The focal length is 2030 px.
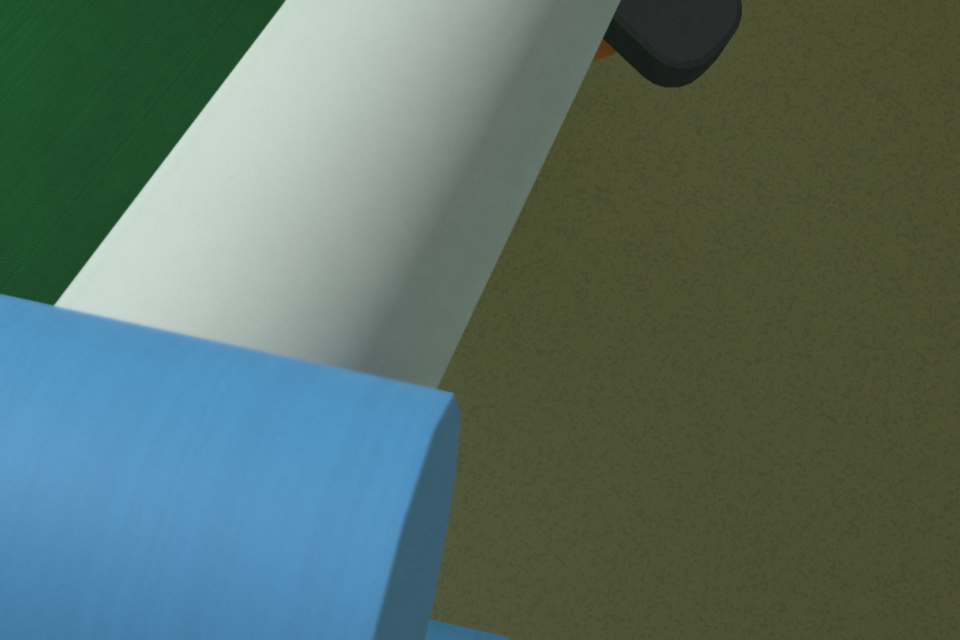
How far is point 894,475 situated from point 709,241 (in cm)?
11.8

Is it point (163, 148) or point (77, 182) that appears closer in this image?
point (77, 182)

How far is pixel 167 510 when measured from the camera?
22.5 cm

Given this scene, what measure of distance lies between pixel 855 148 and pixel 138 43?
302 millimetres

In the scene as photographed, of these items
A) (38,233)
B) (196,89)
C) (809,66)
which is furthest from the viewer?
(809,66)

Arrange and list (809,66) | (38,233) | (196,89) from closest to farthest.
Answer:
1. (38,233)
2. (196,89)
3. (809,66)

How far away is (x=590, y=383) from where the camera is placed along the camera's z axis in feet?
2.558

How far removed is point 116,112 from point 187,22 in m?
0.041

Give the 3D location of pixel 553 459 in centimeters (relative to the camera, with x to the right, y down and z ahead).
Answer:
(2.8, 5.3, 76.7)

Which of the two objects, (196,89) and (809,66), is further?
(809,66)

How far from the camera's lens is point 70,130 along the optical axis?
26.45 inches

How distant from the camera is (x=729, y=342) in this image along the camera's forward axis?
787mm

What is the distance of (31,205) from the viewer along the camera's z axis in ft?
2.217

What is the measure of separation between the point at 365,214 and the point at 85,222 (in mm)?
448

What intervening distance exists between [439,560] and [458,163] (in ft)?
0.211

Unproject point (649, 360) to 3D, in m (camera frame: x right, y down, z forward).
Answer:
(0.065, 0.016, 0.784)

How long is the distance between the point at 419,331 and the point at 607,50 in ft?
1.513

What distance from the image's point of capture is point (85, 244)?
2.391 ft

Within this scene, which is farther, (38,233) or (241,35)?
(241,35)

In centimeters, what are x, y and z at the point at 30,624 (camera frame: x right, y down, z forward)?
(-4.9, 3.3, 22.2)

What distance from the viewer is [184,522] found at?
225mm

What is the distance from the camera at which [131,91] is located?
696mm

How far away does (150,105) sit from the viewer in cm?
71.5
